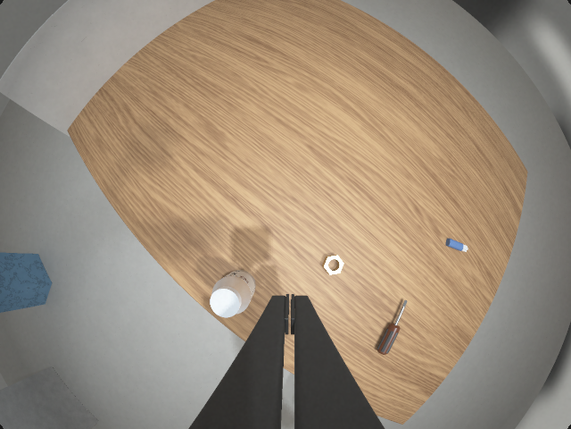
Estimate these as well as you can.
Camera-to-plug located at x=456, y=245 range? -> 311 mm
Does the gap between the lens and the screwdriver located at x=390, y=334 exceed 200 mm? True or false? -> true
What depth would a depth sensor at the camera report for the nut located at x=336, y=268? -> 302 mm
